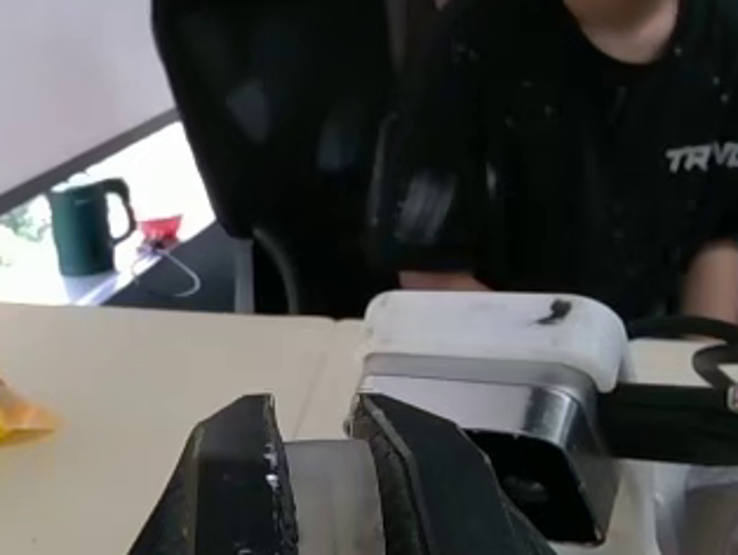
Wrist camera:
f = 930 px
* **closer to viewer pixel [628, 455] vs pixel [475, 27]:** Pixel [628, 455].
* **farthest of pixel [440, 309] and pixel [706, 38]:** Pixel [706, 38].
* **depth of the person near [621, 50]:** 100.6 cm.
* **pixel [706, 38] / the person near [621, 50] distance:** 9.8 cm.
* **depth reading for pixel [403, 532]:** 7.5 cm.
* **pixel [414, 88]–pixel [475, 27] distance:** 8.5 cm.
